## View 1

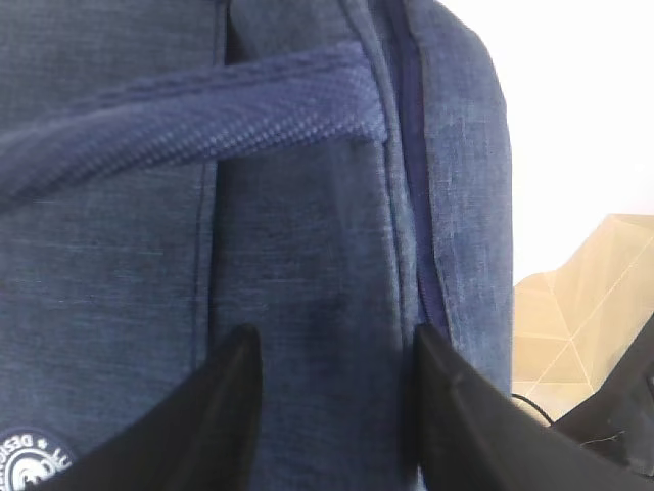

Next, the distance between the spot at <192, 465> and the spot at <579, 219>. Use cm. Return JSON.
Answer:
{"estimate_cm": 49.0}
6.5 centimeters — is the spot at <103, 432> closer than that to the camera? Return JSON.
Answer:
{"estimate": false}
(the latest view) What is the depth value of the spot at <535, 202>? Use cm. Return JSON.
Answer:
{"estimate_cm": 44.3}
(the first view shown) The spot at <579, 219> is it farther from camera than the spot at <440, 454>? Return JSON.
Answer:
{"estimate": true}
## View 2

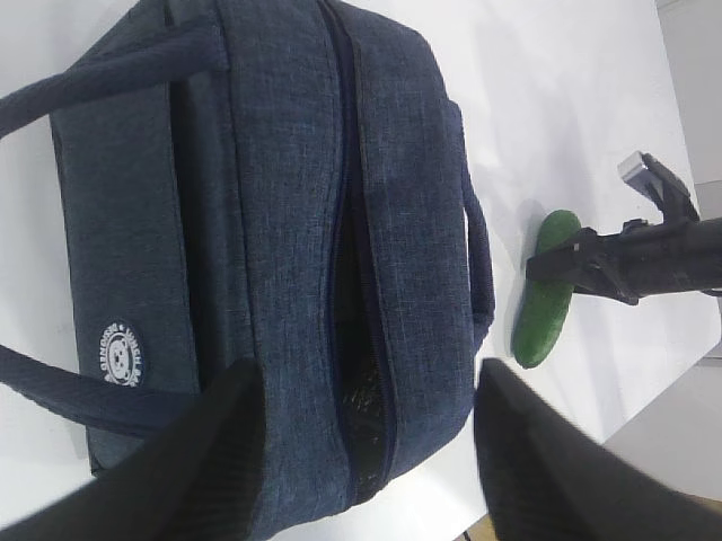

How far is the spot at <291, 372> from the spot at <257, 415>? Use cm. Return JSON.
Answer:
{"estimate_cm": 8.2}
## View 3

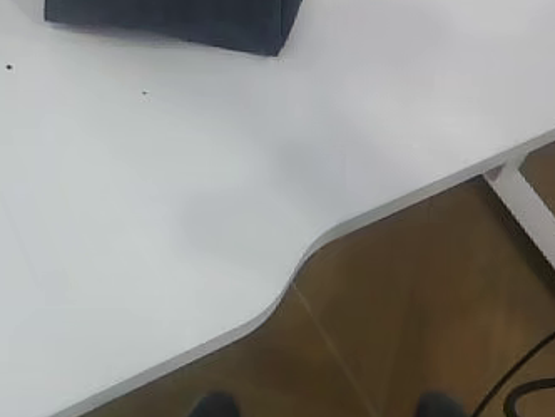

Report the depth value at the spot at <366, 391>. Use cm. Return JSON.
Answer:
{"estimate_cm": 102.7}
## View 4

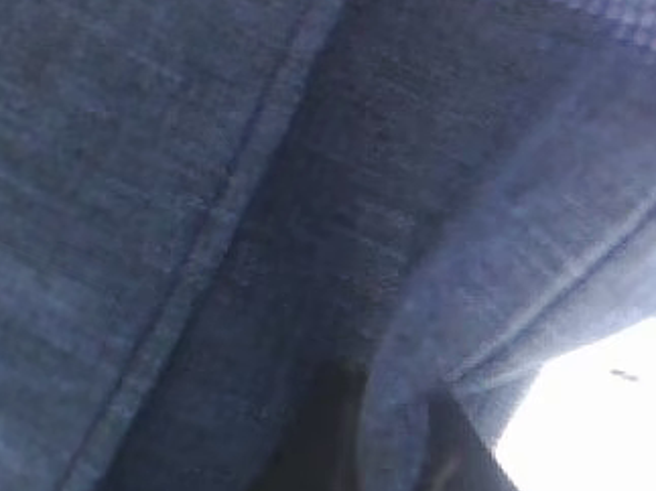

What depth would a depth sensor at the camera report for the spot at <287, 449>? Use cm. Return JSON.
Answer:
{"estimate_cm": 9.7}
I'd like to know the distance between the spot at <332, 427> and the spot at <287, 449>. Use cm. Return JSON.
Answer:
{"estimate_cm": 0.6}
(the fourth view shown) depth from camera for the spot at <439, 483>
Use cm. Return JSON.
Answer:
{"estimate_cm": 9.0}
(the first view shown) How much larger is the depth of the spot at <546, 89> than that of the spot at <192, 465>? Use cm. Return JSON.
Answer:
{"estimate_cm": 36.9}
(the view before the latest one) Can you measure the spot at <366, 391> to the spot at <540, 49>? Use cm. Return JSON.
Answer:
{"estimate_cm": 64.0}
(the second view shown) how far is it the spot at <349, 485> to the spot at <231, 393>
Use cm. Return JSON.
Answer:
{"estimate_cm": 13.0}
